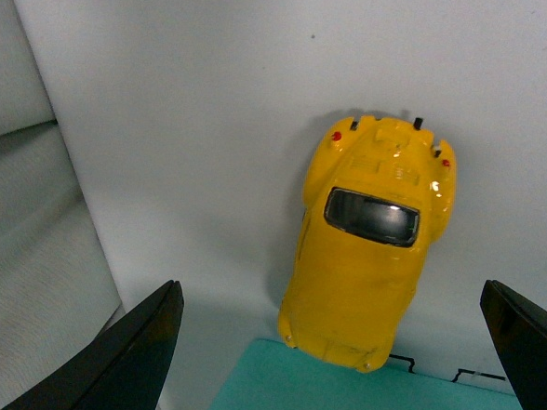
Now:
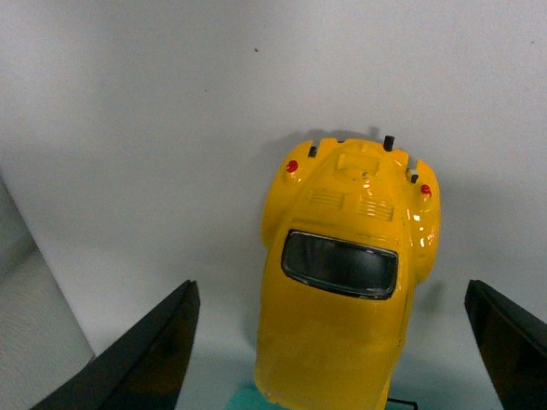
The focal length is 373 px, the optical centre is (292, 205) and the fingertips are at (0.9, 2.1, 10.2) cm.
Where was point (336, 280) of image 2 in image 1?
[368, 229]
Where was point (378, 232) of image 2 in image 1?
[405, 193]
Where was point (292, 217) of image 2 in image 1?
[335, 177]
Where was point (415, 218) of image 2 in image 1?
[434, 185]
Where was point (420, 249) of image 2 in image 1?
[437, 211]
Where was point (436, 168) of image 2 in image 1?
[455, 147]
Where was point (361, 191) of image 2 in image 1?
[394, 160]
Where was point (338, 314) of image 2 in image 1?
[368, 257]
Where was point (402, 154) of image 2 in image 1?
[428, 134]
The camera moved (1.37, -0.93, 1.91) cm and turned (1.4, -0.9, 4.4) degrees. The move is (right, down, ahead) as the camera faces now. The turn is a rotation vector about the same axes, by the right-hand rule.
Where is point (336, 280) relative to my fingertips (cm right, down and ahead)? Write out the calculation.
Same point in image 1: (368, 229)
Lens distortion: small
With the camera's turn undone = (368, 229) rotated by (-1.4, 0.9, -4.4) degrees = (376, 232)
Parallax in y = 232 − 280 = -48 px
Pixels from centre = 232 − 205 = 27 px
Depth = (focal length × move down − pixels from centre × move ahead) ÷ parallax = (373 × (-0.93) − 27 × 1.91) ÷ (-48) = (-346.89 − 51.57) ÷ (-48) = -398.46 ÷ (-48) = 8.3 cm
Right of the camera = (x − centre x) × depth ÷ focal length = (336 − 292) × 8.3 ÷ 373 = 1.0 cm
Down from the camera = (y − centre y) × depth ÷ focal length = (280 − 205) × 8.3 ÷ 373 = 1.7 cm
Offset = (right, down, depth) − fingertips = (1.0, 1.7, 8.3) − (0.9, 2.1, 10.2) = (0.1, -0.4, -1.9) cm
Between the fingers? maybe
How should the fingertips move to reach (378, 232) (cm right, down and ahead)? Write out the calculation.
Same point in image 1: (405, 193)
Lens distortion: small
With the camera's turn undone = (405, 193) rotated by (-1.4, 0.9, -4.4) degrees = (410, 193)
Parallax in y = 193 − 232 = -39 px
Pixels from centre = 193 − 205 = -12 px
Depth = (focal length × move down − pixels from centre × move ahead) ÷ parallax = (373 × (-0.93) − (-12) × 1.91) ÷ (-39) = (-346.89 − (-22.92)) ÷ (-39) = -323.97 ÷ (-39) = 8.3 cm
Right of the camera = (x − centre x) × depth ÷ focal length = (378 − 292) × 8.3 ÷ 373 = 1.9 cm
Down from the camera = (y − centre y) × depth ÷ focal length = (232 − 205) × 8.3 ÷ 373 = 0.6 cm
Offset = (right, down, depth) − fingertips = (1.9, 0.6, 8.3) − (0.9, 2.1, 10.2) = (1.0, -1.5, -1.9) cm
Between the fingers? no
